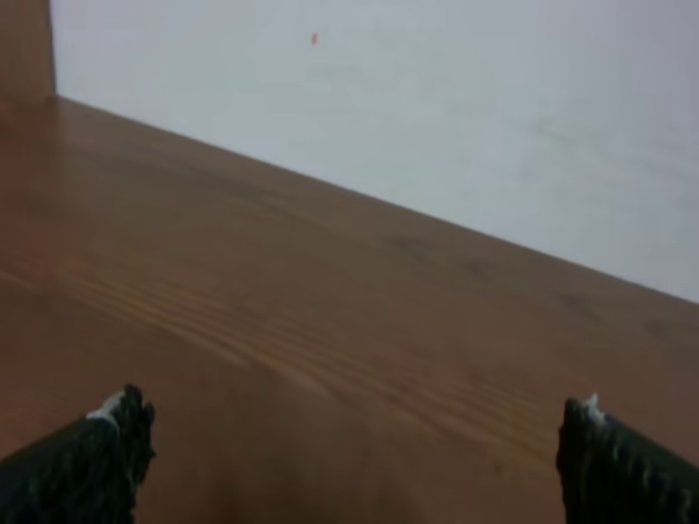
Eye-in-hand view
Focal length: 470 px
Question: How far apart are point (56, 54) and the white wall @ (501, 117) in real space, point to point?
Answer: 59 centimetres.

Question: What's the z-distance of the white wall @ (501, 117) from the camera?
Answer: 54 centimetres.

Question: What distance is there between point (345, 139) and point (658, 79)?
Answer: 35 centimetres.

